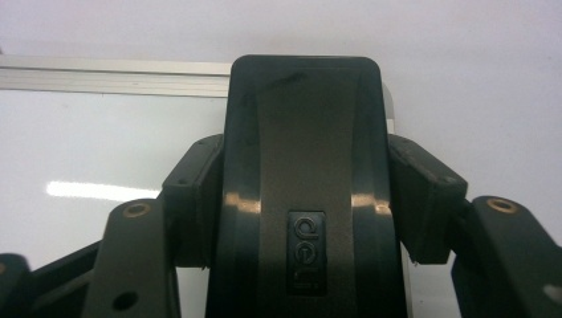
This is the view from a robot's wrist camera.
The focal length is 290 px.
camera-to-spot at pixel (467, 101) distance ... 13.7 cm
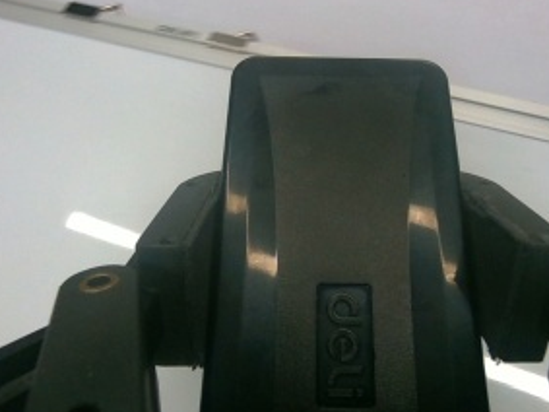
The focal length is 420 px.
camera-to-spot at pixel (212, 32) distance ... 22.0 cm
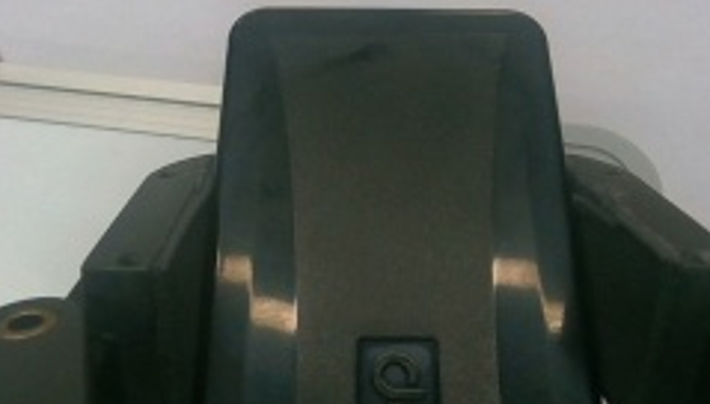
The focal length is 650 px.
camera-to-spot at pixel (708, 84) distance ... 19.6 cm
